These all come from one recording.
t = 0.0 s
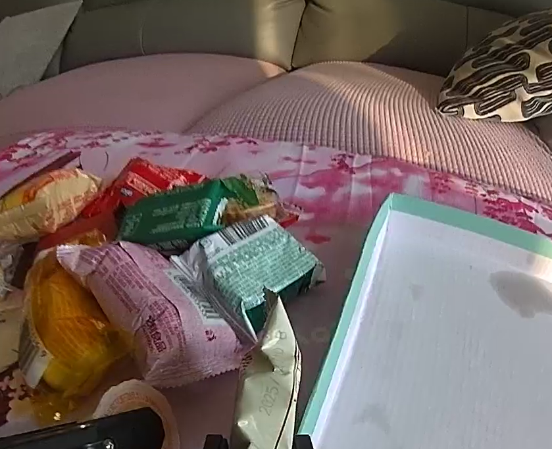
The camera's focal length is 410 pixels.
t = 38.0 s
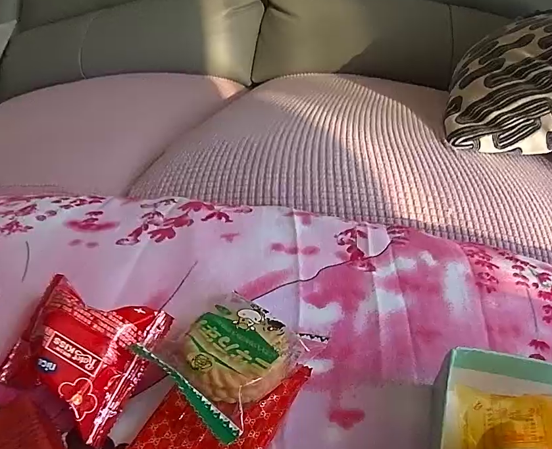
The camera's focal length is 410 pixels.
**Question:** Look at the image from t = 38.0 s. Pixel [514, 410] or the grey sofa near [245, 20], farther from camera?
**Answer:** The grey sofa near [245, 20] is more distant.

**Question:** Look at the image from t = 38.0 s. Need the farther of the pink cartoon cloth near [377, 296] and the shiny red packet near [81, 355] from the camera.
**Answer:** The farther one is the pink cartoon cloth.

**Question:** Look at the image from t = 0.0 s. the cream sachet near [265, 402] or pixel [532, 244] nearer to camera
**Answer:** The cream sachet near [265, 402] is in front.

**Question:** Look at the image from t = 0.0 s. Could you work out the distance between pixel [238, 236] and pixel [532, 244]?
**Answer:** It's about 0.209 m.

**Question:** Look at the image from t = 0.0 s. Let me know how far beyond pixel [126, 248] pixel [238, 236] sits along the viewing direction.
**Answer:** Pixel [238, 236] is 0.034 m farther back.

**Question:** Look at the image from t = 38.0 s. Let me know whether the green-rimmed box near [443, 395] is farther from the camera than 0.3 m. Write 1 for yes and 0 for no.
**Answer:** 0

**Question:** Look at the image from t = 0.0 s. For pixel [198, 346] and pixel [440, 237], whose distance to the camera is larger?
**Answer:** The farther one is pixel [440, 237].

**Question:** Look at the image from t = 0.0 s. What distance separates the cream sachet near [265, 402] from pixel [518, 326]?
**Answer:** Estimated: 0.194 m.

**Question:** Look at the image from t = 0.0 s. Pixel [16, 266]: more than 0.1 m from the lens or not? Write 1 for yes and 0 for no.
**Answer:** 1

